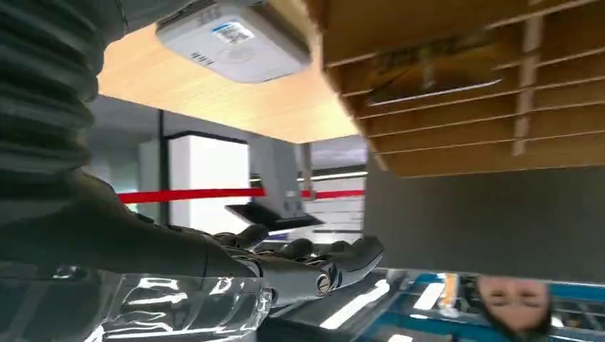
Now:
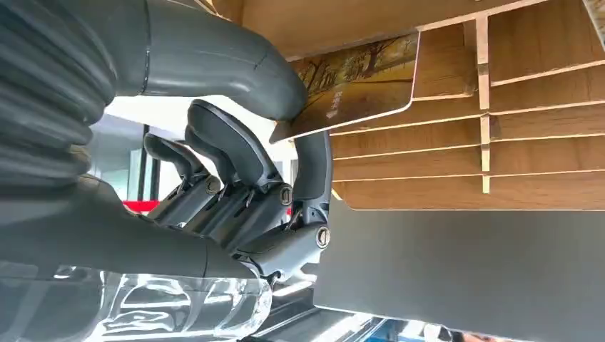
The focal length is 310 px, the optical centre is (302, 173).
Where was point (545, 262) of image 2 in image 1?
[562, 213]
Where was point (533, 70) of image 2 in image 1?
[574, 53]
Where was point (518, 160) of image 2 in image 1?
[547, 126]
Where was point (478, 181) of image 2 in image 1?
[507, 146]
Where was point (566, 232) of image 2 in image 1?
[580, 187]
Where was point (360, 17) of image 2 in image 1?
[441, 17]
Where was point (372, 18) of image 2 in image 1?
[451, 17]
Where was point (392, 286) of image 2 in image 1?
[427, 243]
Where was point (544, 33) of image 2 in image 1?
[583, 23]
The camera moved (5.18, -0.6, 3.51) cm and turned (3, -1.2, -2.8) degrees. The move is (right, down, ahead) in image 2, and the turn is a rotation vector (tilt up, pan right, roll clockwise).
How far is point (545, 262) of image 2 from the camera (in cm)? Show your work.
Match in image 1: (562, 213)
Lens distortion: small
With the camera's turn undone = (562, 213) rotated by (-3, 1.2, 2.8) degrees = (573, 244)
Parallax in x = 573 - 545 = 28 px
Pixels from centre = 573 - 302 = 271 px
Depth = (focal length * move right - pixels from centre * move ahead) / parallax = (310 * 5.18 - 271 * 3.51) / 28 = (1605.8 - 951.21) / 28 = 654.59 / 28 = 23.4 cm
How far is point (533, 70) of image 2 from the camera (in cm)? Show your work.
Match in image 1: (574, 53)
Lens distortion: small
With the camera's turn undone = (574, 53) rotated by (-3, 1.2, 2.8) degrees = (586, 83)
Parallax in x = 586 - 533 = 53 px
Pixels from centre = 586 - 302 = 284 px
Depth = (focal length * move right - pixels from centre * move ahead) / parallax = (310 * 5.18 - 284 * 3.51) / 53 = (1605.8 - 996.84) / 53 = 608.96 / 53 = 11.5 cm
